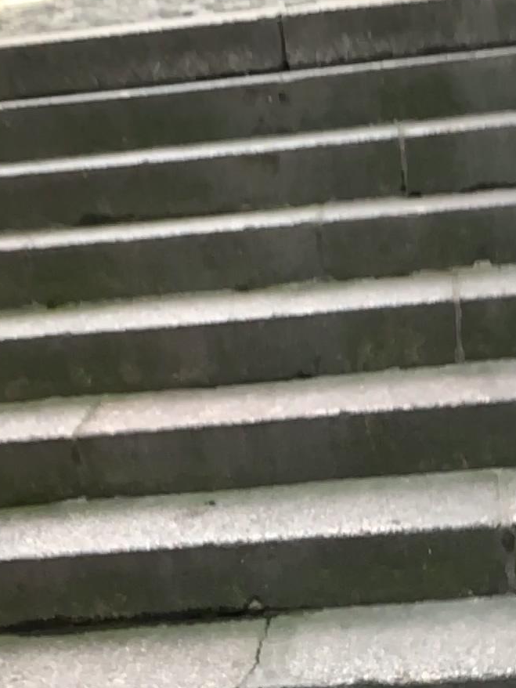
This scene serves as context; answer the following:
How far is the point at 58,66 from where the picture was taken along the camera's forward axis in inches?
159

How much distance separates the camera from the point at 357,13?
3.84 meters

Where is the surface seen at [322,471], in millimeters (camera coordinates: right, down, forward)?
(138, 274, 2688)

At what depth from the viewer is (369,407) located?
2755mm

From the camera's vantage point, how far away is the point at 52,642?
2466mm

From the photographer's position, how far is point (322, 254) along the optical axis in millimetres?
3242

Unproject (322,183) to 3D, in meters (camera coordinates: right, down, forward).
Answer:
(0.18, -0.44, 3.50)

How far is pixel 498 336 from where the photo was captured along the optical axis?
2.89m

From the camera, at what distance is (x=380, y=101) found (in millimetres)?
3754

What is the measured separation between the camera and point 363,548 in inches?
96.7

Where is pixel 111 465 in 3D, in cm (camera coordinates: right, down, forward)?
(-32, 27, 279)

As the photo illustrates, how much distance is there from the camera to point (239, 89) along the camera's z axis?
3.86 meters
